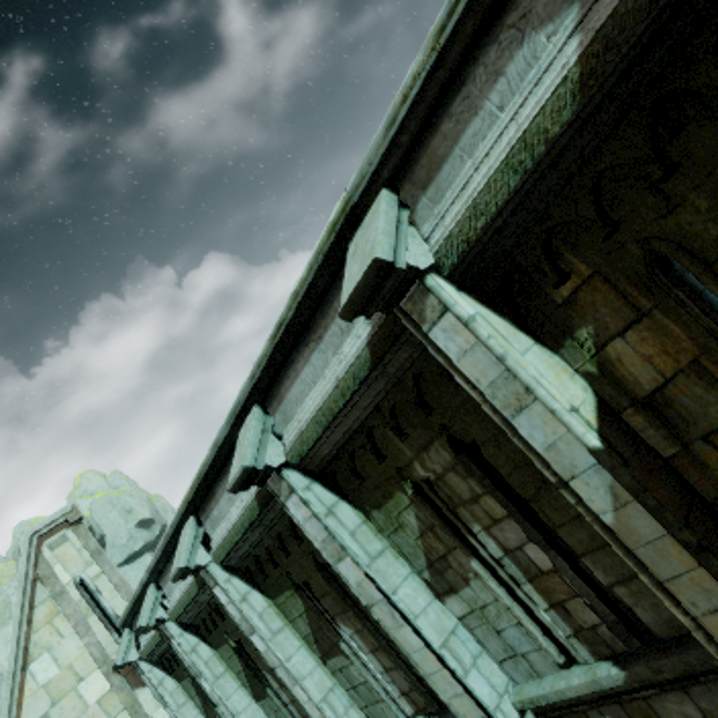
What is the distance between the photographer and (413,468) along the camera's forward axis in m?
6.70

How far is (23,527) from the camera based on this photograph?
145 feet

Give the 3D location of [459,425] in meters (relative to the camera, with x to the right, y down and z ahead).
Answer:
(0.93, 0.58, 5.96)

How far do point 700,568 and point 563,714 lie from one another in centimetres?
320

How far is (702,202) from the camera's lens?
382cm

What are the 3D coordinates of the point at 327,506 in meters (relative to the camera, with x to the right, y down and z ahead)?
(-0.35, 1.65, 7.61)

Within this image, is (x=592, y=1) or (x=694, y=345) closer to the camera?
(x=592, y=1)

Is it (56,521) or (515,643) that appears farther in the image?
(56,521)

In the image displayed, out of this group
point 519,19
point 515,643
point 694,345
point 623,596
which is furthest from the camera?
point 515,643

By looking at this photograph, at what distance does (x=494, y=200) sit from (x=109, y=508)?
50.1 metres

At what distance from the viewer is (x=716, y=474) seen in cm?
461

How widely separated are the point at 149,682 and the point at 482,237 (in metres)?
15.3

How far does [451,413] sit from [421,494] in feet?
4.44

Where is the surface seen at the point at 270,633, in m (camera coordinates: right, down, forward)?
(-1.32, 4.10, 10.27)

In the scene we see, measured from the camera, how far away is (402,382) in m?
6.18

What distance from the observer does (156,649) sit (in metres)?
15.2

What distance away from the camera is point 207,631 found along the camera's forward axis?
13.0 m

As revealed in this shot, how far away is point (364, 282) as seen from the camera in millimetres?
4818

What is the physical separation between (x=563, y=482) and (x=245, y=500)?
5272mm

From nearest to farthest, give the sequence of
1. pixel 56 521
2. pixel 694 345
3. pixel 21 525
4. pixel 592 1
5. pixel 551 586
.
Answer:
pixel 592 1, pixel 694 345, pixel 551 586, pixel 56 521, pixel 21 525

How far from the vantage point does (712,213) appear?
12.5 ft

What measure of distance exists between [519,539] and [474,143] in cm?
367

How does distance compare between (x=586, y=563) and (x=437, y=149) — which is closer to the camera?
(x=437, y=149)
